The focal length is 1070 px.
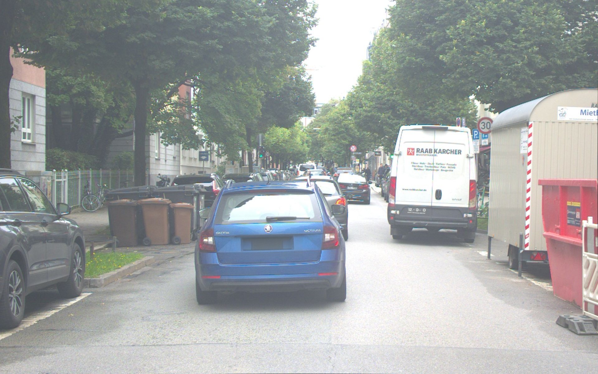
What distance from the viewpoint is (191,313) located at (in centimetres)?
1165

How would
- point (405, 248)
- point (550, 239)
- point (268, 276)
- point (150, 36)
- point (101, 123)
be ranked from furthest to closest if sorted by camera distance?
point (101, 123) > point (150, 36) > point (405, 248) > point (550, 239) > point (268, 276)

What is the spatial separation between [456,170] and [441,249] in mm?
2225

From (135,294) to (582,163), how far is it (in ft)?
23.1

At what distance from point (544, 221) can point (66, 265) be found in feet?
24.3

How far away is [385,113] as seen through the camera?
6465 centimetres

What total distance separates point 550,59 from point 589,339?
19.1 m

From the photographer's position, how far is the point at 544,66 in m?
28.2

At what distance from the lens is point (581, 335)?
10.5 metres

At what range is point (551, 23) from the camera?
91.9 feet

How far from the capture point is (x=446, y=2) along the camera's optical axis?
1163 inches

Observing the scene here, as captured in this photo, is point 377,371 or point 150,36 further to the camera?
point 150,36

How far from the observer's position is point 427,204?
23.6 metres

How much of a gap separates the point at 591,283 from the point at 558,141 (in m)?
4.19

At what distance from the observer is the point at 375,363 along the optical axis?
865cm

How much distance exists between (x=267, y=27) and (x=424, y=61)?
5.38m

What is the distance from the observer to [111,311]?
1228 cm

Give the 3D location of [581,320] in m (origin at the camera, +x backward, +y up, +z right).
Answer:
(-10.85, -1.39, 2.90)

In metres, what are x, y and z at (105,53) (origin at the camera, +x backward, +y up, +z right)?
(-25.59, 3.09, -4.59)

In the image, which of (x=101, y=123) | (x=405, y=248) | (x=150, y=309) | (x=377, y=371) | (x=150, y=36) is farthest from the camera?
(x=101, y=123)

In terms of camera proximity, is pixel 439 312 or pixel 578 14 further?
pixel 578 14

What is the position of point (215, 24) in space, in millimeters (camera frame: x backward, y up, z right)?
(-25007, 3693, -1907)

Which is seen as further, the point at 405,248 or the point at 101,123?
the point at 101,123
